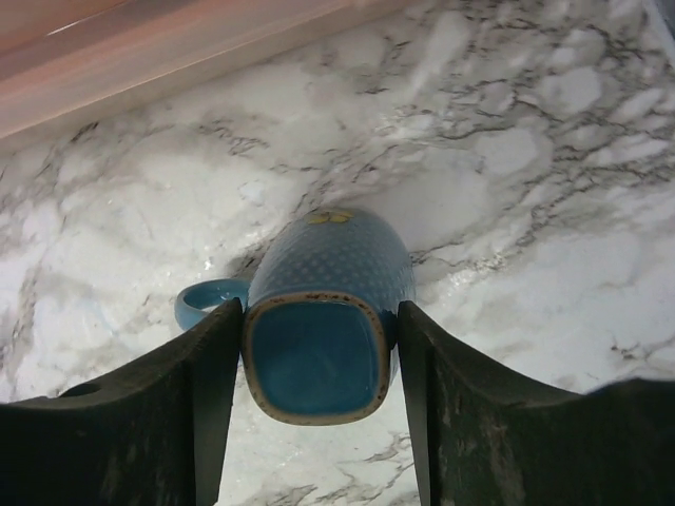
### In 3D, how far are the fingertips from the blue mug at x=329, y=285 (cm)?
2.2

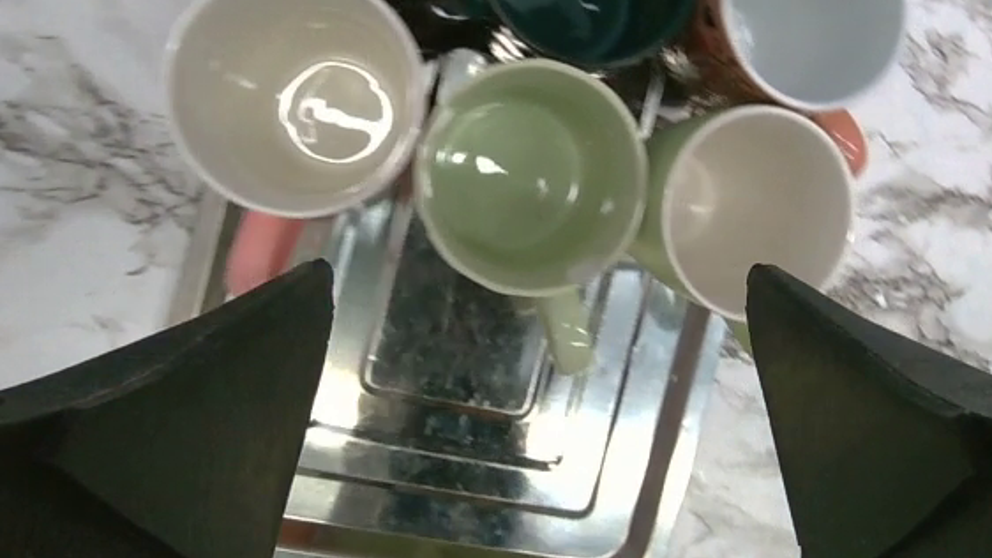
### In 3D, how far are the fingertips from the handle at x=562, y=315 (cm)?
12.4

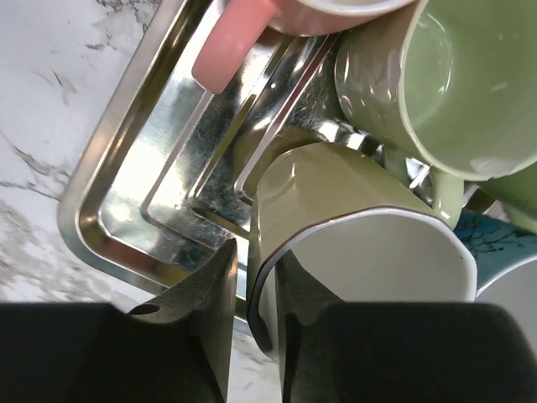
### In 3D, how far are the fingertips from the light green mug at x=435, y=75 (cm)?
15.7

